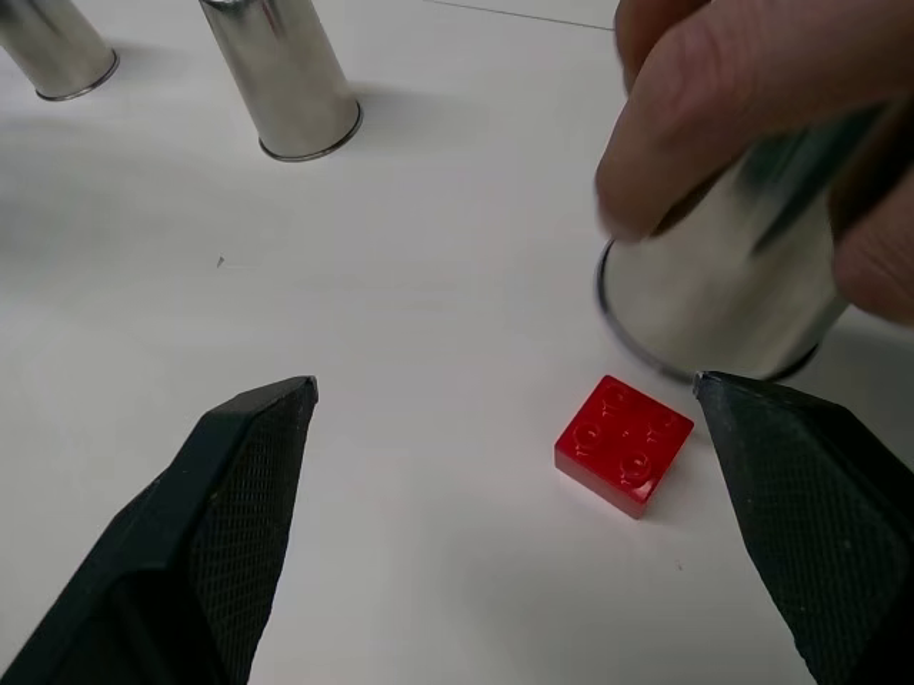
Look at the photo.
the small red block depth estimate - 17.5 cm
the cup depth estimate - 14.8 cm
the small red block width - 3.2 cm
